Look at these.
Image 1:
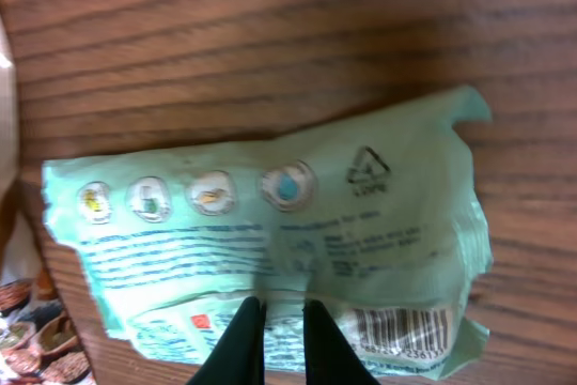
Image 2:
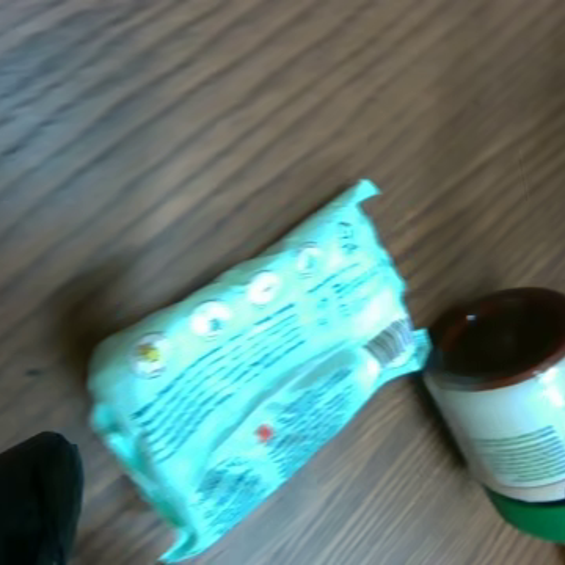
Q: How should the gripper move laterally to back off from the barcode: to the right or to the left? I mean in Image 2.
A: left
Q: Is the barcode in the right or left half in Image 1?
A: right
